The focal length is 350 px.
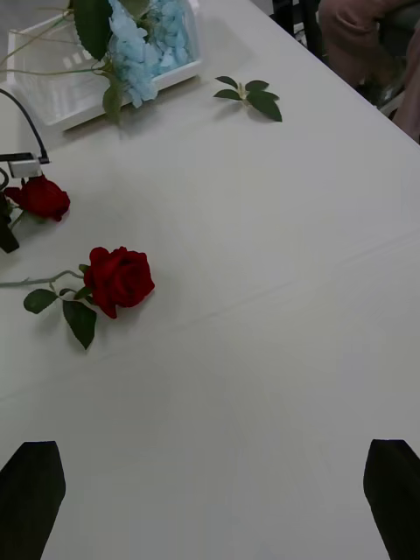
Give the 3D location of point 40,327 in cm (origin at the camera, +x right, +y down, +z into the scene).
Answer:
(-22.1, 6.2, 45.9)

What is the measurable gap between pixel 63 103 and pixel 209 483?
2.580ft

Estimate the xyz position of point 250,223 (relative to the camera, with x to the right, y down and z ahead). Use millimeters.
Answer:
(61, -79, 470)

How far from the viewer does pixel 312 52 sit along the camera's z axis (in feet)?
3.536

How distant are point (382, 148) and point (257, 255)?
24.7cm

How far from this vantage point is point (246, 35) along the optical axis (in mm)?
741

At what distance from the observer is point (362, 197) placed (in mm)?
450

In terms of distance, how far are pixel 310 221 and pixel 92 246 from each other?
1.034ft

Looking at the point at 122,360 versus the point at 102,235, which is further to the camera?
the point at 102,235

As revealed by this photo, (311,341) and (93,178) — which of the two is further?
(93,178)

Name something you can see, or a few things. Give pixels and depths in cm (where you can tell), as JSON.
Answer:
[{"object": "blue flowers", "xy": [144, 39]}, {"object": "loose green leaf sprig", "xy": [249, 92], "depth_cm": 62.3}]

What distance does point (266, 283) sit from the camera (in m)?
0.417

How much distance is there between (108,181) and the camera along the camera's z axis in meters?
0.588

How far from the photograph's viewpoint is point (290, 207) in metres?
0.469

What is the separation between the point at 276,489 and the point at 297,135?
486mm

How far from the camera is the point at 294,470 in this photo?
31.1cm

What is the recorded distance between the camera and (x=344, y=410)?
326mm

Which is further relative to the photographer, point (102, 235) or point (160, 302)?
point (102, 235)
